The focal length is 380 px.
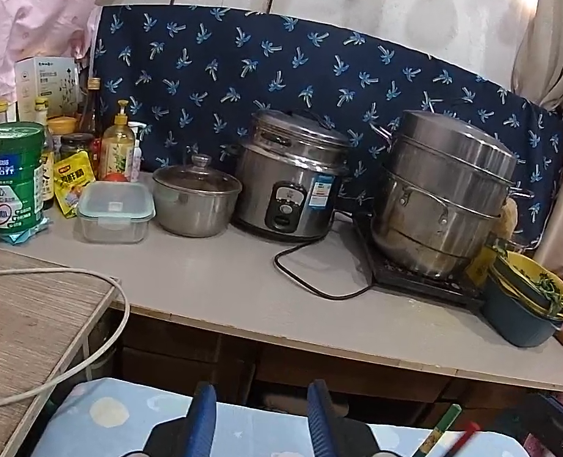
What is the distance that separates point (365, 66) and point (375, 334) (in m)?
0.710

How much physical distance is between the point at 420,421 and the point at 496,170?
622 mm

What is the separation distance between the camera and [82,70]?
95.0 cm

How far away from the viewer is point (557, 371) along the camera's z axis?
2.083ft

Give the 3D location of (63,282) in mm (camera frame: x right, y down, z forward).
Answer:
(-313, 68, 473)

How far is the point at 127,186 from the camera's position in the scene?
758 millimetres

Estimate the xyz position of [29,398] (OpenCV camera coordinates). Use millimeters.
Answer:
(-252, 159, 283)

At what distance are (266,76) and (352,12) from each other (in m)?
0.351

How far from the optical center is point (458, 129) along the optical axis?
0.652 m

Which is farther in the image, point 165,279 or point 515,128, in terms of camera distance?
point 515,128

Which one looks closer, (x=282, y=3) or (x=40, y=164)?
(x=40, y=164)

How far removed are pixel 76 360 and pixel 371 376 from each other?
55.3 cm

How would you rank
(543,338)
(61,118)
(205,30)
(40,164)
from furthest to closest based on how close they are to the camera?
(205,30) → (61,118) → (543,338) → (40,164)

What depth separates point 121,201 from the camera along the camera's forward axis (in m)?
0.681

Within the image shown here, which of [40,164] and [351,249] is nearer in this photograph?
[40,164]

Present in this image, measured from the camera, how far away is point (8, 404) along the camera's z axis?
0.872ft

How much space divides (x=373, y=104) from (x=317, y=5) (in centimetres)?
35.8

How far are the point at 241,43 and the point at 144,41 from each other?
0.908 feet

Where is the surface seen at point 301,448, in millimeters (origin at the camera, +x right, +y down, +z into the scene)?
(27, 259, 391)

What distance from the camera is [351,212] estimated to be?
1.129 meters

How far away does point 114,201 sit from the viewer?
672 mm

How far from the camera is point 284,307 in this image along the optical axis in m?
0.609

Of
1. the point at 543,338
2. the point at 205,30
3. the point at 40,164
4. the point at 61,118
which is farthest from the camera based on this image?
the point at 205,30
